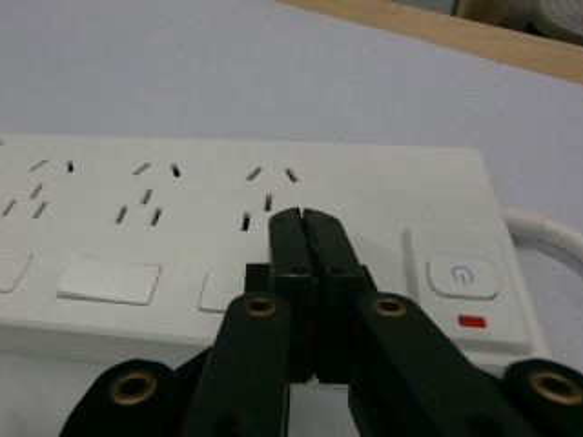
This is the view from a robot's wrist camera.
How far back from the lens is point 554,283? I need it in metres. 0.142 metres.
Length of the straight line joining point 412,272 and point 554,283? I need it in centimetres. 6.2 centimetres.
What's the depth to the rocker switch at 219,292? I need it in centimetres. 11.2 centimetres.
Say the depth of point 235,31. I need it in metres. 0.278 metres.
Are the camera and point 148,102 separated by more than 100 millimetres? Yep.
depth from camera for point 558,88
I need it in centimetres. 22.1 centimetres.
